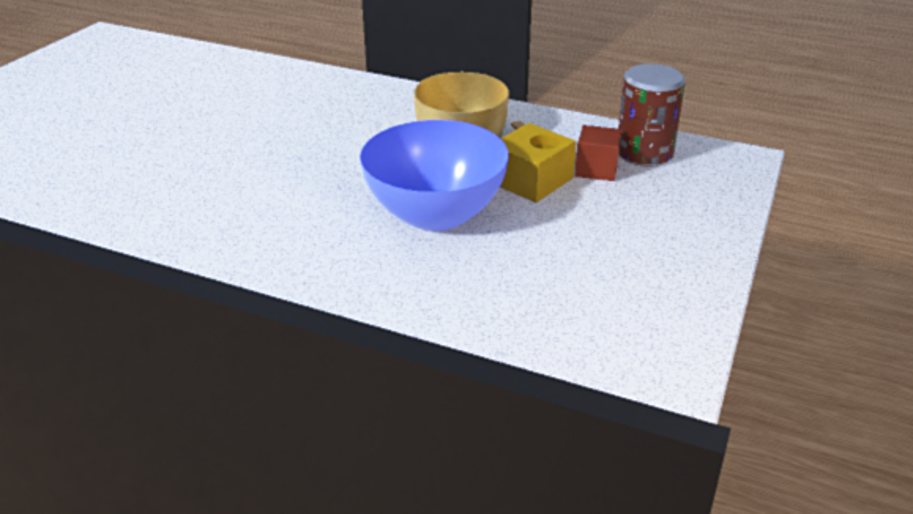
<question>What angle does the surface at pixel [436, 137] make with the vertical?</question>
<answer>17°</answer>
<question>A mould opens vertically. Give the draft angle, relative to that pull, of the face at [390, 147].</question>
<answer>17°</answer>
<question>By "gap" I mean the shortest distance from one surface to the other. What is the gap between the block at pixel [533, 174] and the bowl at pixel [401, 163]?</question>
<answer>1.4 centimetres</answer>
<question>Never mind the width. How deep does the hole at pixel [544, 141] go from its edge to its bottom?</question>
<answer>1.4 centimetres</answer>
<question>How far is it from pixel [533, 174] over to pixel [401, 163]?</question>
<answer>15.7 centimetres</answer>
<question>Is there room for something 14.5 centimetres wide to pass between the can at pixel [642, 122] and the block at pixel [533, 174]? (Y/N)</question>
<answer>N</answer>
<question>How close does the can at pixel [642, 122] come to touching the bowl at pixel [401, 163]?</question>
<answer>18.1 centimetres</answer>
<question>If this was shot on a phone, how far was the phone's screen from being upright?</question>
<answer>36°</answer>
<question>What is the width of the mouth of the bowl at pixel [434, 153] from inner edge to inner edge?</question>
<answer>16.0 centimetres</answer>
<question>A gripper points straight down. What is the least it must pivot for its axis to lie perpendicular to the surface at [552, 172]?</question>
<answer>90°</answer>
